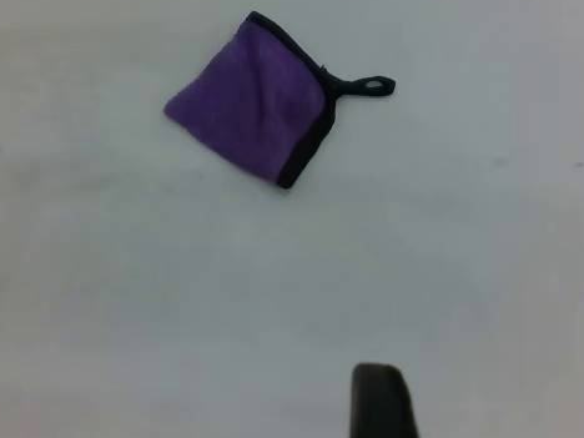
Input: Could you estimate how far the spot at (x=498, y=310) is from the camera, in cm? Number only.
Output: 51.8
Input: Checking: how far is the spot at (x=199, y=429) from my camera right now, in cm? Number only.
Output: 46.5
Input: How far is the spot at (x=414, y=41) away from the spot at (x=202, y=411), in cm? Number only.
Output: 35.1
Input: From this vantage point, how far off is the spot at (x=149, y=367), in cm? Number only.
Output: 48.2
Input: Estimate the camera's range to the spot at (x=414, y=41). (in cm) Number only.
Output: 63.6
